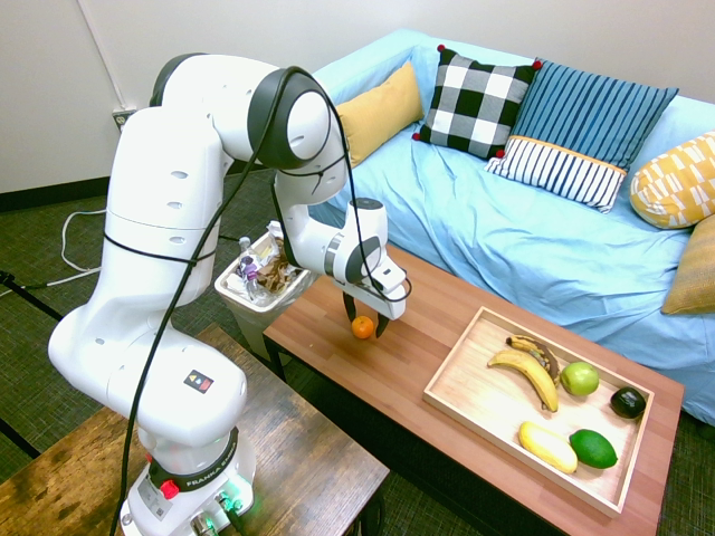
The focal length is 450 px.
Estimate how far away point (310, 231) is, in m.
0.86
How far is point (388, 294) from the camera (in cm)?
94.8
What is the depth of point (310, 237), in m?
0.86
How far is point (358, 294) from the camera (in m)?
1.04
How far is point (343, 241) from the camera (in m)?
0.84
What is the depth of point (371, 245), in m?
0.85
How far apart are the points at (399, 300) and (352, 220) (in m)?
0.21
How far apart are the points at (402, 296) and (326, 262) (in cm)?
21.2
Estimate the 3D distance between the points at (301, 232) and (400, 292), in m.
0.27
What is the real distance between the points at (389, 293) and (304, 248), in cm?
21.3
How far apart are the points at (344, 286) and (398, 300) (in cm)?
15.4
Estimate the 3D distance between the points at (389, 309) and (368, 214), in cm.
23.2
